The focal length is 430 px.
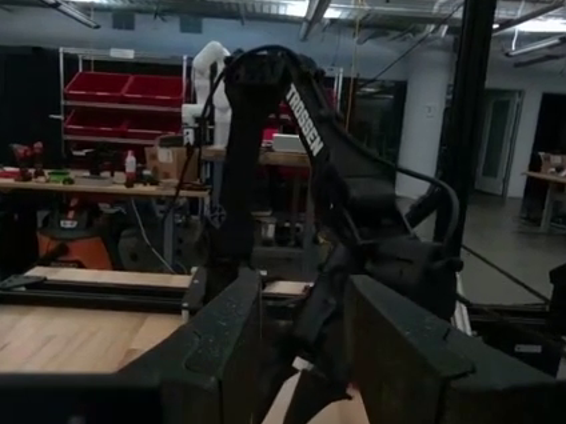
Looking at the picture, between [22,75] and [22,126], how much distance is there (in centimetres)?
49.0

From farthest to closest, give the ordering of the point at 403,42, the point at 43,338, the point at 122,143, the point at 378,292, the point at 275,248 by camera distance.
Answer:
the point at 403,42 > the point at 122,143 > the point at 275,248 > the point at 43,338 > the point at 378,292

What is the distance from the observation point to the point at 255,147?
2.034 feet

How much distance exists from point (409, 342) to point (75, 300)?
73.8cm

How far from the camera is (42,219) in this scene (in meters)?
2.893

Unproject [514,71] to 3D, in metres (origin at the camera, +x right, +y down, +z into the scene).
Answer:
(2.554, -1.555, 4.844)

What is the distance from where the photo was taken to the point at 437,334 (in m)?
0.071

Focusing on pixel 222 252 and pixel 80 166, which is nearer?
pixel 222 252

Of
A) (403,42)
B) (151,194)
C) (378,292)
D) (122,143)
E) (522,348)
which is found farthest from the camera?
(403,42)

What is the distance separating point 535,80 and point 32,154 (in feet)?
16.481

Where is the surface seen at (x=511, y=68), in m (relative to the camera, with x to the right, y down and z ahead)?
(2.524, -1.584, 4.843)

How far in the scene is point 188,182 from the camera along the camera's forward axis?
2.945 m

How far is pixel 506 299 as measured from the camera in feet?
9.380

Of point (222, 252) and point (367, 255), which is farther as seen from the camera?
point (222, 252)

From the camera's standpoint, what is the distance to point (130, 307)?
2.308 ft

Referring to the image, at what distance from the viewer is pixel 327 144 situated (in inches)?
17.70

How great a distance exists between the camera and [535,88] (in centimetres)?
485.7

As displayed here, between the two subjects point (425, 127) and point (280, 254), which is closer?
point (280, 254)

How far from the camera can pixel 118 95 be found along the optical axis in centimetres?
366.5

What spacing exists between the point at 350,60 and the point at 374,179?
15.364 ft

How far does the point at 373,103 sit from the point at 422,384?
16.359 feet

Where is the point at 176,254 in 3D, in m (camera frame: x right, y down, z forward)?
(-0.782, 0.309, 3.145)

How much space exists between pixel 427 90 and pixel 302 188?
2.639 metres
